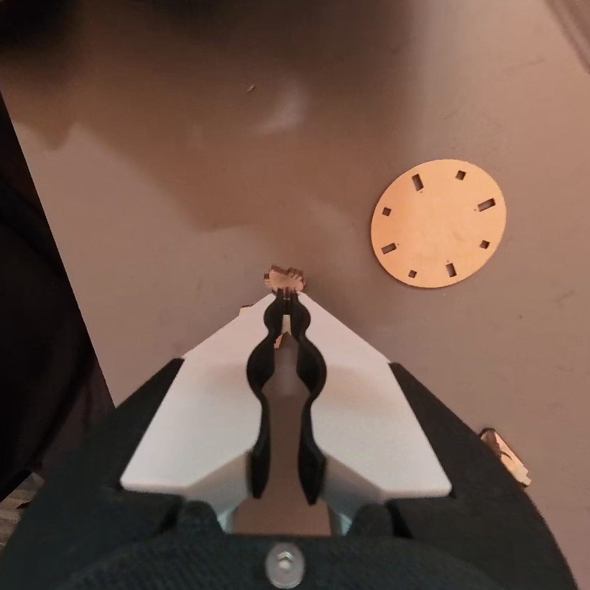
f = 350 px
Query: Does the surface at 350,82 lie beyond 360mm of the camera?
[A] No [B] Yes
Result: [A] No
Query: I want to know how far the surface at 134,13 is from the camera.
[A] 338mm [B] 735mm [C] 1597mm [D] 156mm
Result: [D] 156mm
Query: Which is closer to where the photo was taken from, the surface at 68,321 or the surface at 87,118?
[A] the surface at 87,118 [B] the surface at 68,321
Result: [A] the surface at 87,118
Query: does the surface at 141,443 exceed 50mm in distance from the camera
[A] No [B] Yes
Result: [B] Yes
